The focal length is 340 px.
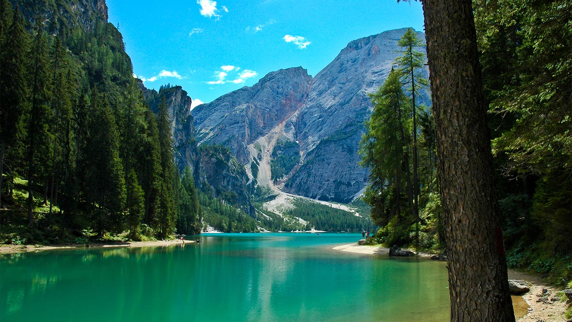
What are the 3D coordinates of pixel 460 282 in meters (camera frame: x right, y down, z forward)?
(1.74, 1.21, 3.34)

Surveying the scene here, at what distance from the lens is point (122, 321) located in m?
8.99

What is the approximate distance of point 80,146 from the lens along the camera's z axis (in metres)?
39.6

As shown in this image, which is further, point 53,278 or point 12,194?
point 12,194

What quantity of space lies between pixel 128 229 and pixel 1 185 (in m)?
15.3

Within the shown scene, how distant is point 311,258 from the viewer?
990 inches

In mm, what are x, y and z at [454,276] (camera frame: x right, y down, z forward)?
(1714, 1171, 3402)

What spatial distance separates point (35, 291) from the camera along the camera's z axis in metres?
12.3

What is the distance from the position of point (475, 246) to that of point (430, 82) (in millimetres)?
1786

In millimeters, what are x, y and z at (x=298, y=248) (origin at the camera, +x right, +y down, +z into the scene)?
(1541, 10491, 40156)

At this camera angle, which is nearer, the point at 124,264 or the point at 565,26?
the point at 565,26

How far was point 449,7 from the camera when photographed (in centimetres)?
364

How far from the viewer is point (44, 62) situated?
101 ft

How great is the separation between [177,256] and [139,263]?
559cm

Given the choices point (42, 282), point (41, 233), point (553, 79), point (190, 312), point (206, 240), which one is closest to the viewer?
point (553, 79)

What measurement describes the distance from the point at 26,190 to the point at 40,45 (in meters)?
14.3

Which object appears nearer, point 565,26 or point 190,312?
point 565,26

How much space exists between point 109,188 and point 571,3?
3916cm

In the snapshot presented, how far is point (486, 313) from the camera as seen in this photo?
10.3ft

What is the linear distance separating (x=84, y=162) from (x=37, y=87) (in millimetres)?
9790

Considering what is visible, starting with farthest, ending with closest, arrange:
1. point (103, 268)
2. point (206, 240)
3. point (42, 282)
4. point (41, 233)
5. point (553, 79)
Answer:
1. point (206, 240)
2. point (41, 233)
3. point (103, 268)
4. point (42, 282)
5. point (553, 79)

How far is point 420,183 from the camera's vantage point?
1566 inches

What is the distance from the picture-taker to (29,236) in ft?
89.9
